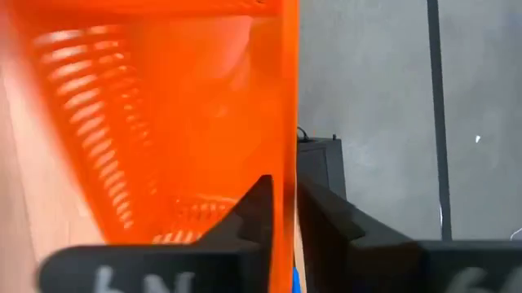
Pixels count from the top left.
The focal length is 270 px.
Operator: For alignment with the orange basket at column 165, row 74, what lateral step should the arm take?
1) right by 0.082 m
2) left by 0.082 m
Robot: 2
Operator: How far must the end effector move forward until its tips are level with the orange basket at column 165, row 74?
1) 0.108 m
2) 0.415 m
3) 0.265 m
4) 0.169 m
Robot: 1
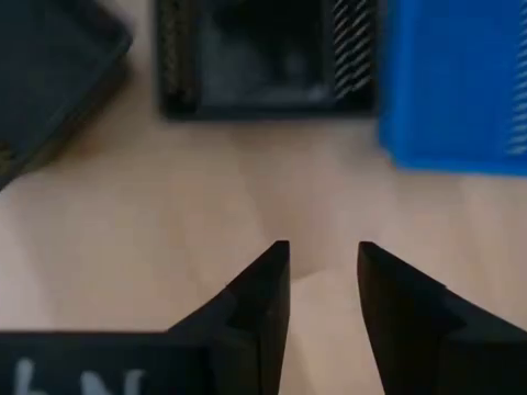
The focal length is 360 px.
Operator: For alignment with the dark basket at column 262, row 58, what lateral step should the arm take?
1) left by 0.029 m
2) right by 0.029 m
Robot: 1
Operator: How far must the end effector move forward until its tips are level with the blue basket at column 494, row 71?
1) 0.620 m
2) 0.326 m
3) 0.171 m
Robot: 3
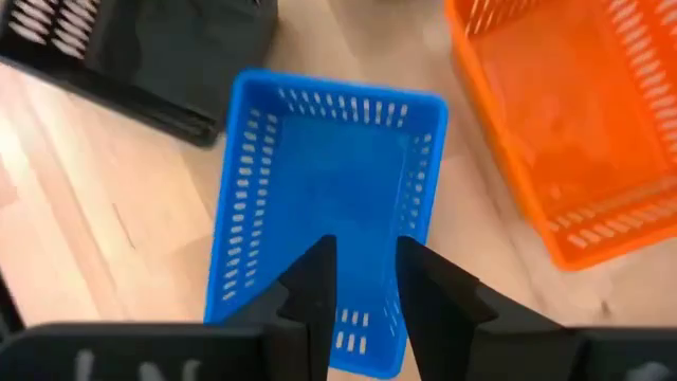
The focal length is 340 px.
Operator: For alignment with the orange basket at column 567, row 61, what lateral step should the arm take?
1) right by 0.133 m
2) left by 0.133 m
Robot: 1
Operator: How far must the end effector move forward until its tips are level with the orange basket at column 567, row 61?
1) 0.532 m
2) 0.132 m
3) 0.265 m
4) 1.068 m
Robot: 2
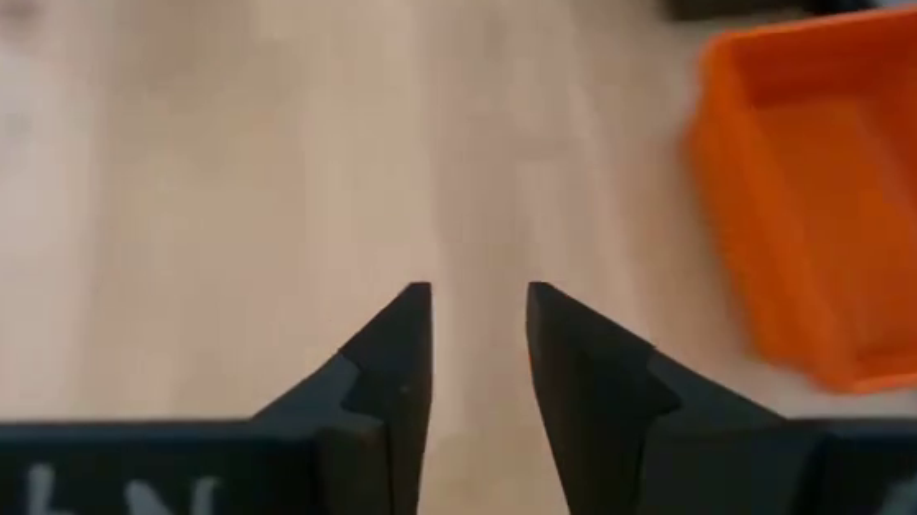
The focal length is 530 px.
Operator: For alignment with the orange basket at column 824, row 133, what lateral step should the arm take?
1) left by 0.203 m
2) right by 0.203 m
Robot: 2
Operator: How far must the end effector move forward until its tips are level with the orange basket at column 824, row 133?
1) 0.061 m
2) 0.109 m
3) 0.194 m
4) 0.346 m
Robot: 3
